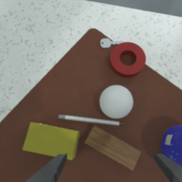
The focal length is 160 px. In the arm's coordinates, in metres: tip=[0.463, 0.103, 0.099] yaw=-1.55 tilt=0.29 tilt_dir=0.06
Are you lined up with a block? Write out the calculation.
Block: at (113, 147)
Spot straight below the gripper: (106, 145)
Offset right in the image ~ 0.010 m
Offset up in the image ~ -0.003 m
Image right, in the arm's axes = (cos(yaw), sin(yaw)) = (cos(-1.55), sin(-1.55)) = (0.021, -1.000)
Image up, in the arm's axes = (-sin(yaw), cos(yaw)) = (1.000, 0.021)
Move = offset right * image right + offset up * image up = 0.010 * (0.021, -1.000) + (-0.003) * (1.000, 0.021) = (-0.003, -0.010) m
Target = tip + move = (0.463, 0.103) + (-0.003, -0.010) = (0.460, 0.093) m
Length of the move = sqrt((-0.003)**2 + (-0.010)**2) = 0.010 m
Lined up (within 0.02 m)? 0.010 < 0.02, so yes
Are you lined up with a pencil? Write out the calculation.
Pencil: at (91, 120)
Spot straight below the gripper: (106, 145)
Offset right in the image ~ -0.028 m
Offset up in the image ~ 0.042 m
Image right, in the arm's axes = (cos(yaw), sin(yaw)) = (cos(-1.55), sin(-1.55)) = (0.021, -1.000)
Image up, in the arm's axes = (-sin(yaw), cos(yaw)) = (1.000, 0.021)
Move = offset right * image right + offset up * image up = -0.028 * (0.021, -1.000) + 0.042 * (1.000, 0.021) = (0.041, 0.029) m
Target = tip + move = (0.463, 0.103) + (0.041, 0.029) = (0.504, 0.132) m
Length of the move = sqrt(0.041**2 + 0.029**2) = 0.050 m
Lined up (within 0.02 m)? 0.050 >= 0.02, so no
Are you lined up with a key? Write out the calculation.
Key: at (108, 43)
Spot straight below the gripper: (106, 145)
Offset right in the image ~ 0.005 m
Offset up in the image ~ 0.198 m
Image right, in the arm's axes = (cos(yaw), sin(yaw)) = (cos(-1.55), sin(-1.55)) = (0.021, -1.000)
Image up, in the arm's axes = (-sin(yaw), cos(yaw)) = (1.000, 0.021)
Move = offset right * image right + offset up * image up = 0.005 * (0.021, -1.000) + 0.198 * (1.000, 0.021) = (0.198, -0.001) m
Target = tip + move = (0.463, 0.103) + (0.198, -0.001) = (0.661, 0.102) m
Length of the move = sqrt(0.198**2 + (-0.001)**2) = 0.198 m
Lined up (within 0.02 m)? 0.198 >= 0.02, so no
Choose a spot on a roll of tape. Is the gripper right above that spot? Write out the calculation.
Roll of tape: at (129, 51)
Spot straight below the gripper: (106, 145)
Offset right in the image ~ 0.046 m
Offset up in the image ~ 0.173 m
Image right, in the arm's axes = (cos(yaw), sin(yaw)) = (cos(-1.55), sin(-1.55)) = (0.021, -1.000)
Image up, in the arm's axes = (-sin(yaw), cos(yaw)) = (1.000, 0.021)
Move = offset right * image right + offset up * image up = 0.046 * (0.021, -1.000) + 0.173 * (1.000, 0.021) = (0.174, -0.042) m
Target = tip + move = (0.463, 0.103) + (0.174, -0.042) = (0.637, 0.061) m
Length of the move = sqrt(0.174**2 + (-0.042)**2) = 0.179 m
Lined up (within 0.02 m)? 0.179 >= 0.02, so no
